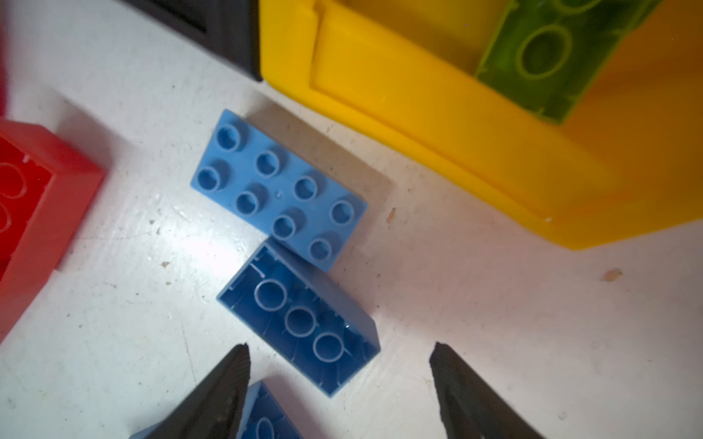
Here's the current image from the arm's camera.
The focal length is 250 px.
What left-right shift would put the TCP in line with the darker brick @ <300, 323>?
1.7 cm to the left

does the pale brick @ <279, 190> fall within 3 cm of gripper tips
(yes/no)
no

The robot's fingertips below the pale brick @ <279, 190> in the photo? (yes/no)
yes

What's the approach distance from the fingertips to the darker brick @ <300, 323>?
1.5 cm

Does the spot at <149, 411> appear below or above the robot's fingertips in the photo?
below

